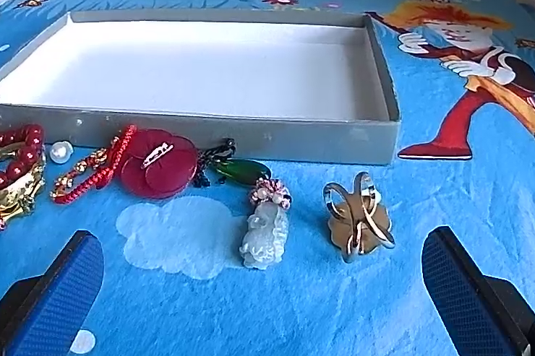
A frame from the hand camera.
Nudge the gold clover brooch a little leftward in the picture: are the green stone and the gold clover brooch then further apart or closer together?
closer together
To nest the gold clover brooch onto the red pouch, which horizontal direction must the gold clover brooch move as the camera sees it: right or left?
left
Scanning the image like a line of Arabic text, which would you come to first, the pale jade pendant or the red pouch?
the pale jade pendant
